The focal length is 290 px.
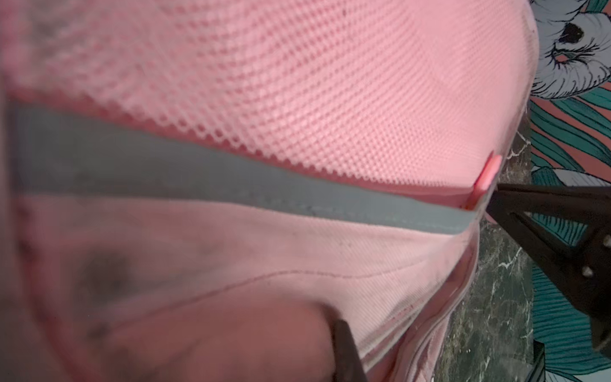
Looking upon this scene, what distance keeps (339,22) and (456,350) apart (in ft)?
1.243

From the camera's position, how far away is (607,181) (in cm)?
51.3

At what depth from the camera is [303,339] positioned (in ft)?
0.270

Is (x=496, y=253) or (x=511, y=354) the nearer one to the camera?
(x=496, y=253)

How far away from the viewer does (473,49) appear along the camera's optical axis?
0.325ft

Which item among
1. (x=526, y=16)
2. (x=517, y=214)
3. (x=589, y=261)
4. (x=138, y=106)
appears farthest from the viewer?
(x=517, y=214)

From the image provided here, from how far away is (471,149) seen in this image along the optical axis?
12.0 centimetres

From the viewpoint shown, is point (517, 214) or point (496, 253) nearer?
point (517, 214)

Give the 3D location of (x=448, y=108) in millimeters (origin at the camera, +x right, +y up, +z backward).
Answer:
(49, 27, -94)

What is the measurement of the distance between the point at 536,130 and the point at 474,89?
662 mm

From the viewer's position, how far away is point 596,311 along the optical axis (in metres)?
0.155

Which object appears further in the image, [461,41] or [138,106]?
[461,41]

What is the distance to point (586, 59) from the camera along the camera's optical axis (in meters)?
0.523

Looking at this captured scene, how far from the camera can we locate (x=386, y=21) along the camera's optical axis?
0.067 metres

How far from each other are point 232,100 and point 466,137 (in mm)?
100

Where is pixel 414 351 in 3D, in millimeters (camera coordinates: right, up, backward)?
(64, -86, -167)

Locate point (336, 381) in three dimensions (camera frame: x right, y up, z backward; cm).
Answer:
(0.8, -4.2, -7.1)

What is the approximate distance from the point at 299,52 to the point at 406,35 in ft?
0.113

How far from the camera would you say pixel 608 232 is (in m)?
0.149

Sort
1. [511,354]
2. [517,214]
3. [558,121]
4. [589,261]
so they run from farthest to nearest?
[558,121] > [511,354] > [517,214] > [589,261]

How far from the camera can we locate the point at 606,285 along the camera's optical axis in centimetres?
15.1

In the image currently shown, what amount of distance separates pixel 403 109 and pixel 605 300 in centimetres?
17.6
